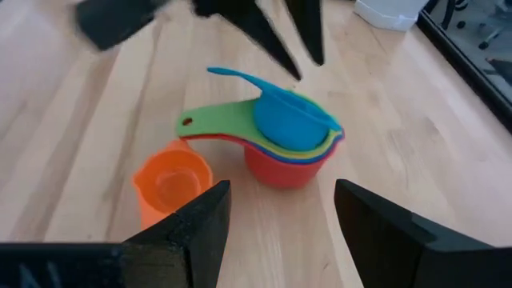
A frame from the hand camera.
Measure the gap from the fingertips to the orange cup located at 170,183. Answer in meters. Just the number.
0.15

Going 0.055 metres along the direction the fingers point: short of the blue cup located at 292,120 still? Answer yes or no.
Yes

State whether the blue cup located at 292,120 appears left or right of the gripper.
right

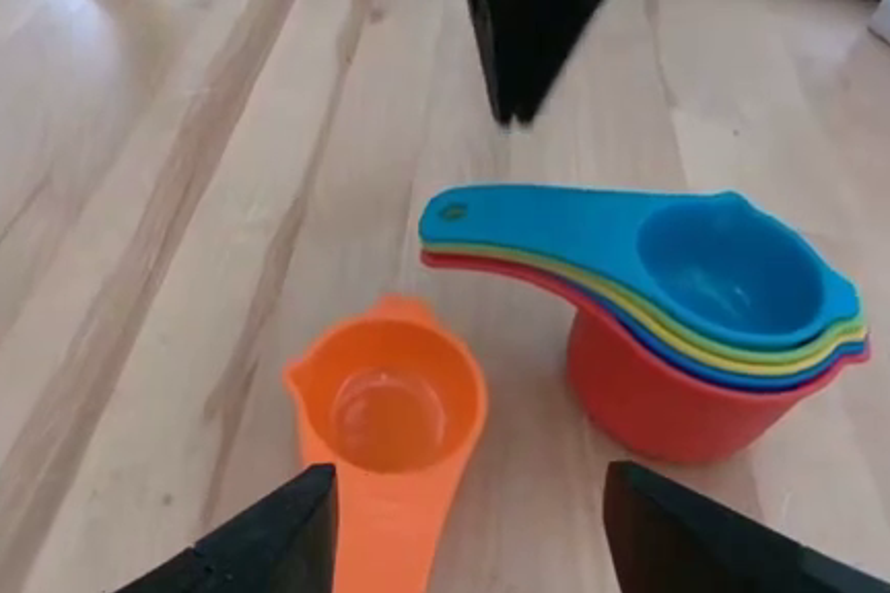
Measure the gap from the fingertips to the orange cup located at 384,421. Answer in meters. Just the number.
0.12

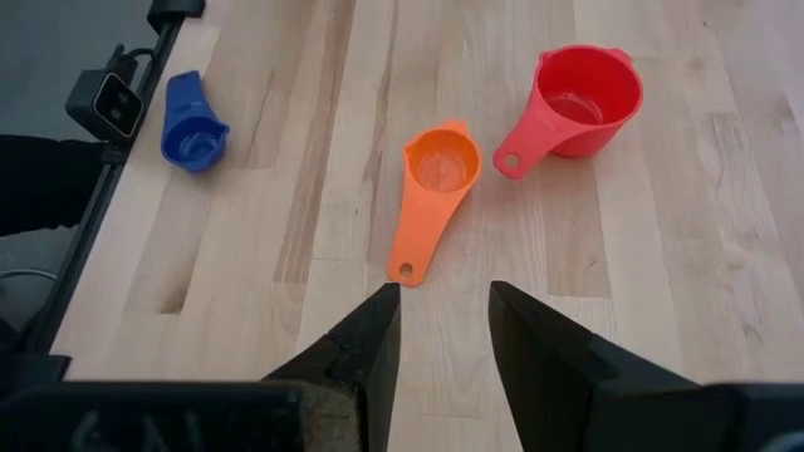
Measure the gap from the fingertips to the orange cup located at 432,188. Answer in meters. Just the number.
0.24

